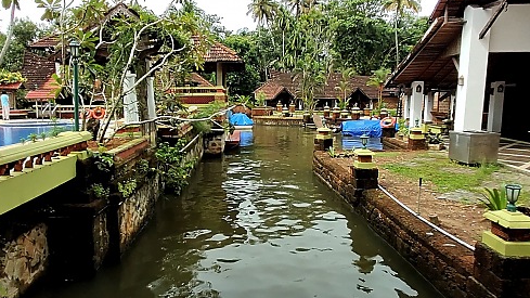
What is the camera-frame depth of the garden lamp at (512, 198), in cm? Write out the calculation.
Opposite edges: (512, 184), (512, 212)
Real span across the line of sight ≈ 31.6 cm
Span in the image = 212 - 184 = 28 px
Focal length ≈ 410 px
Depth = focal length * real span / span in the image = 410 * 31.6 / 28 = 462.7 cm
